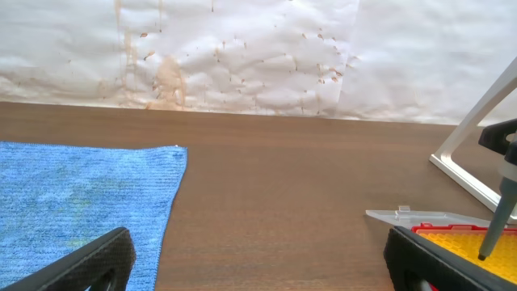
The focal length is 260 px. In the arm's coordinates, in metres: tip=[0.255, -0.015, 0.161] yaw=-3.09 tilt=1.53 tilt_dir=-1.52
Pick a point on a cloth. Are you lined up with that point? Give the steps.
Cloth: pixel (79, 191)
Spot straight below the gripper: below the image
Offset right in the image ≈ -0.229 m
Offset up in the image ≈ 0.193 m
Image right, in the arm's axes = (cos(yaw), sin(yaw)) = (cos(-3.09), sin(-3.09)) = (-0.999, -0.052)
Image up, in the arm's axes = (-sin(yaw), cos(yaw)) = (0.052, -0.999)
Move = offset right · image right + offset up · image up = -0.229 · (-0.999, -0.052) + 0.193 · (0.052, -0.999) = (0.239, -0.181) m
New position = tip + move = (0.255, -0.015) + (0.239, -0.181) = (0.494, -0.196) m
Length of the move = √(0.239² + (-0.181)²) = 0.300 m
Lined up (within 0.02 m)? 0.300 ≥ 0.02, so no
